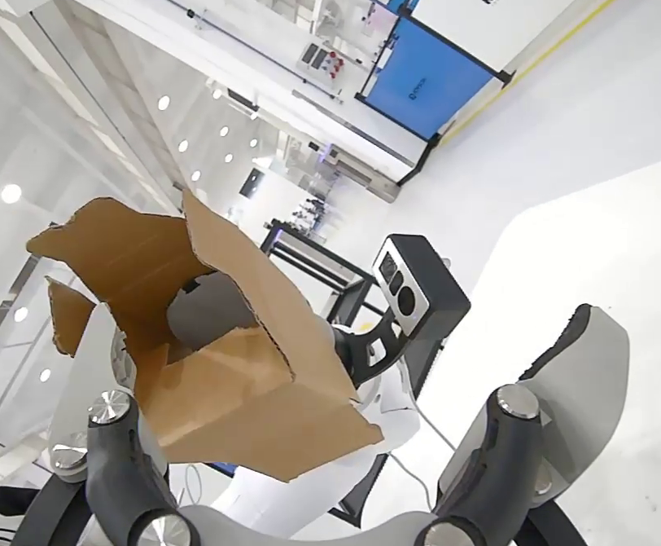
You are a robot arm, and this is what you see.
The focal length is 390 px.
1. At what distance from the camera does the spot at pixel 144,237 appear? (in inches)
About 6.6 in.
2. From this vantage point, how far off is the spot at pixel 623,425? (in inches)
About 12.8 in.
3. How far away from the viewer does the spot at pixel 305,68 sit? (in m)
About 3.837 m.
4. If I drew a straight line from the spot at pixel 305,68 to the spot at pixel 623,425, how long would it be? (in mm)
About 4150 mm.
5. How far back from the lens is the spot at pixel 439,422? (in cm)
About 56.9 cm.
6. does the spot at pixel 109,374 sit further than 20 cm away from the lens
No.
